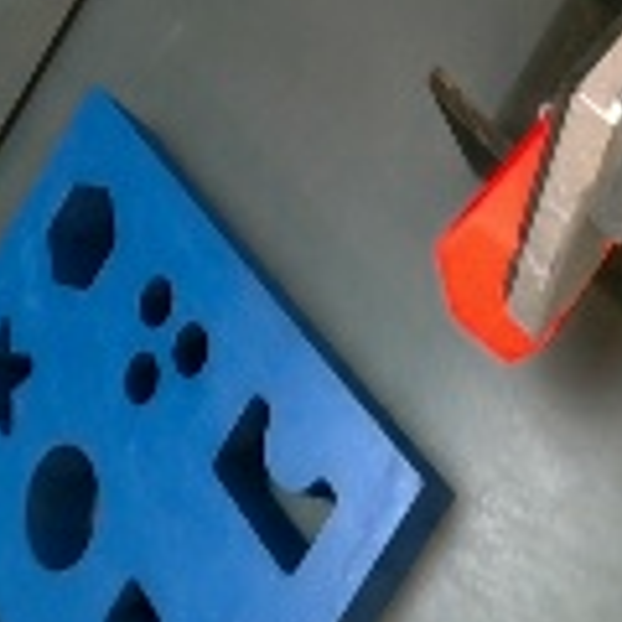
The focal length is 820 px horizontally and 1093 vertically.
Looking at this photo, is the surface at [323, 59] or the surface at [489, 500] farther from where the picture was taken? the surface at [323, 59]
Looking at this photo, is the surface at [33, 339] or the surface at [355, 401] farther from where the picture was taken? the surface at [33, 339]
Looking at this photo, is the surface at [526, 370] or the surface at [339, 106] farther from where the picture was taken? the surface at [339, 106]
Can you measure the surface at [323, 59] to the surface at [526, 370] (centimetres)? 15.8 centimetres
distance camera the surface at [158, 437]
I need it in centimetres. 35.9 centimetres
